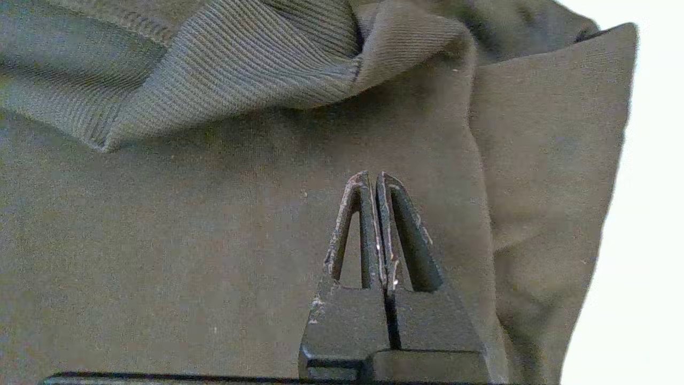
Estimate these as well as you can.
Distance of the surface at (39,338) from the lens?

0.151 metres.

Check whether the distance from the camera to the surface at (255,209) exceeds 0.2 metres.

No.

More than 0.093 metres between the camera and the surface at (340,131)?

Yes.

